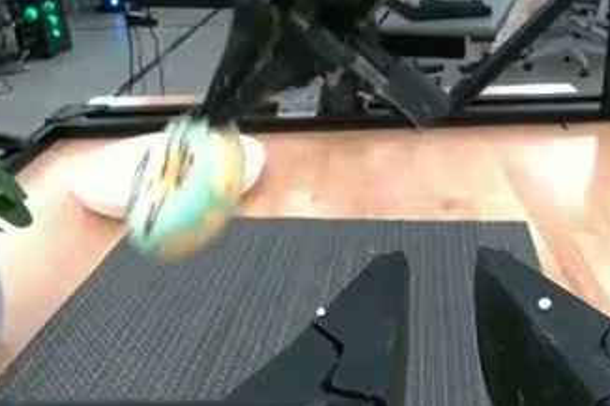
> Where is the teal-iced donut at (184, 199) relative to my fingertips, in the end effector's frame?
left by 0.109 m / down by 0.067 m / forward by 0.182 m
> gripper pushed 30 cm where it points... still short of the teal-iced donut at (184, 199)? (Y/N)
N
